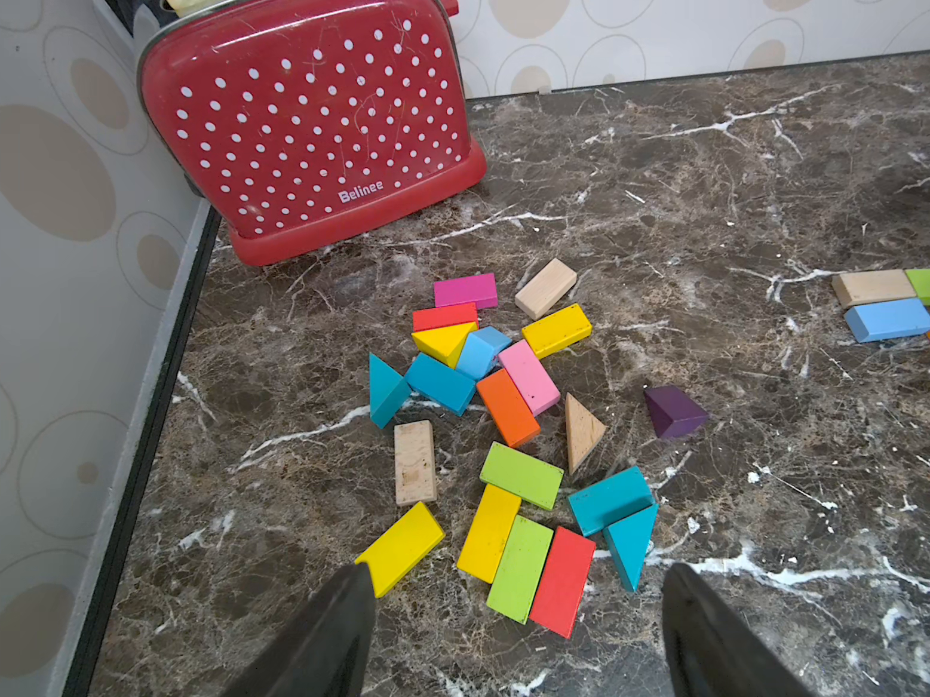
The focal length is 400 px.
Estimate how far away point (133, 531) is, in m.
0.347
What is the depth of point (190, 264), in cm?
49.8
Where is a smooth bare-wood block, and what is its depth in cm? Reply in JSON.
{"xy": [416, 484], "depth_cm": 31.3}
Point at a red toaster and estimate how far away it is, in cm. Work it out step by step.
Location: (304, 100)
Edge pixels: (175, 157), (457, 62)
Apparent size = √((457 - 175)² + (157 - 62)²) = 298 px
Actual size ≈ 24.2 cm
Depth = focal length · actual size / apparent size = 400 · 24.2 / 298 = 32.5 cm
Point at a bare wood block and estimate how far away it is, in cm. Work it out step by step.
Location: (555, 279)
Edge pixels: (524, 311), (568, 267)
Apparent size = √((568 - 524)² + (311 - 267)²) = 62 px
Actual size ≈ 6.3 cm
Depth = focal length · actual size / apparent size = 400 · 6.3 / 62 = 40.6 cm
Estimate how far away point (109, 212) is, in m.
0.407
